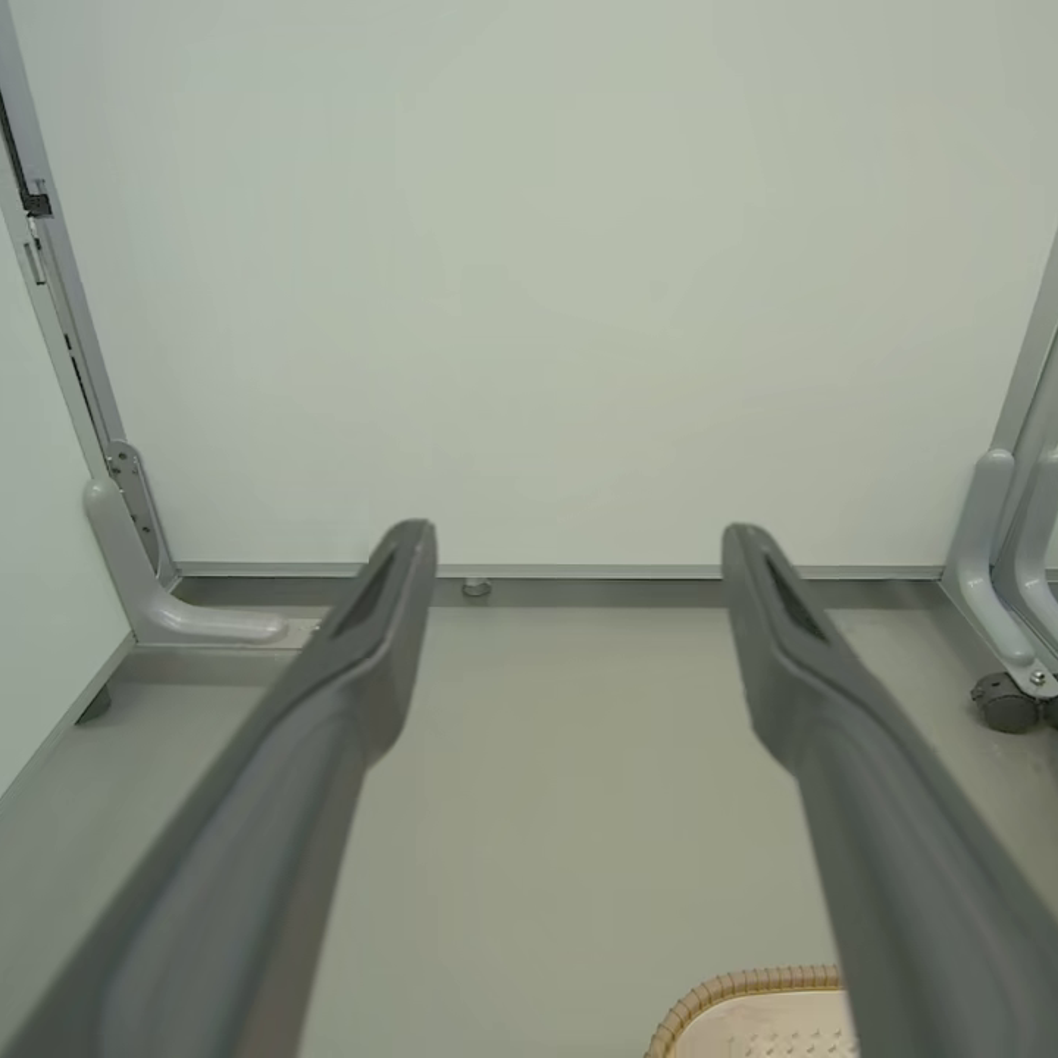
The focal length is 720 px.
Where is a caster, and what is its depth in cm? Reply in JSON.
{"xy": [1010, 707], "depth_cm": 73.4}
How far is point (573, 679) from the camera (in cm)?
80.9
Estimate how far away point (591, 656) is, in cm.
84.3
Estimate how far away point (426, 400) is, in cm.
75.9
